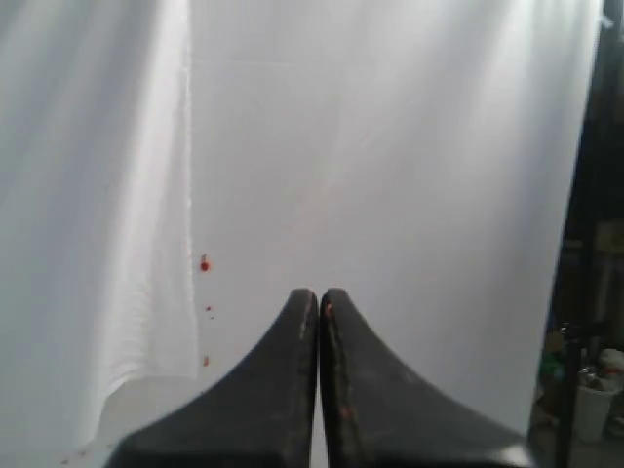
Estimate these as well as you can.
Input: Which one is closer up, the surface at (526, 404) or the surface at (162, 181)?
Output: The surface at (162, 181).
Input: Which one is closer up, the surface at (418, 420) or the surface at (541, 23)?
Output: The surface at (418, 420).
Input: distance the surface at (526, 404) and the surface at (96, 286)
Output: Approximately 61.2 cm.
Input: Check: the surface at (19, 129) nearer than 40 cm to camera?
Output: Nope.
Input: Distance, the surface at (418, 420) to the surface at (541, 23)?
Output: Approximately 69.7 cm.
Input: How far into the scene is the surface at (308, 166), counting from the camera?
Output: Approximately 62.5 cm.
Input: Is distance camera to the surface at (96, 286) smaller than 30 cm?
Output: Nope.
